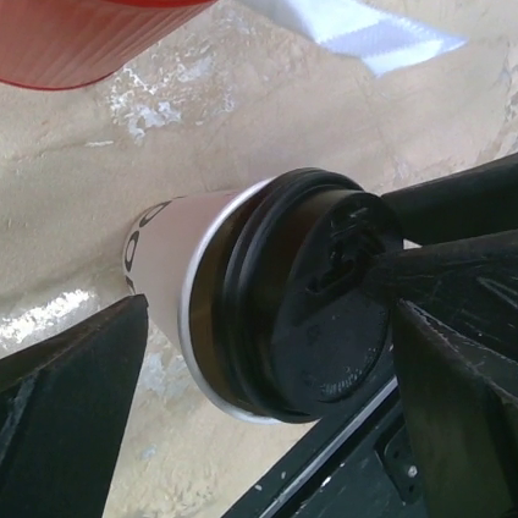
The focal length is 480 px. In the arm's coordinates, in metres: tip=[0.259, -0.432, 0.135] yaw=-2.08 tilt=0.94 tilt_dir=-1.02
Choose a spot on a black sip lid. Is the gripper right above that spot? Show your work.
Black sip lid: at (301, 340)
Spot straight below the gripper: (267, 309)
Error right in the picture ≈ 0.005 m
Error up in the picture ≈ -0.007 m
Picture right, in the arm's axes = (cos(yaw), sin(yaw)) = (cos(-2.08), sin(-2.08)) = (-0.487, -0.873)
Picture up, in the arm's axes = (-sin(yaw), cos(yaw)) = (0.873, -0.487)
Move = error right × picture right + error up × picture up = 0.005 × (-0.487, -0.873) + (-0.007) × (0.873, -0.487) = (-0.009, -0.001) m
New position = tip + move = (0.259, -0.432) + (-0.009, -0.001) = (0.250, -0.433) m
Length of the move = √((-0.009)² + (-0.001)²) = 0.009 m
Lined up (within 0.02 m)? 0.009 < 0.02, so yes
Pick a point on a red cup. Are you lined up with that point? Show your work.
Red cup: at (78, 1)
Spot straight below the gripper: (267, 309)
Error right in the picture ≈ -0.056 m
Error up in the picture ≈ 0.078 m
Picture right, in the arm's axes = (cos(yaw), sin(yaw)) = (cos(-2.08), sin(-2.08)) = (-0.487, -0.873)
Picture up, in the arm's axes = (-sin(yaw), cos(yaw)) = (0.873, -0.487)
Move = error right × picture right + error up × picture up = -0.056 × (-0.487, -0.873) + 0.078 × (0.873, -0.487) = (0.095, 0.011) m
New position = tip + move = (0.259, -0.432) + (0.095, 0.011) = (0.354, -0.421) m
Length of the move = √(0.095² + 0.011²) = 0.096 m
Lined up (within 0.02 m)? 0.096 ≥ 0.02, so no
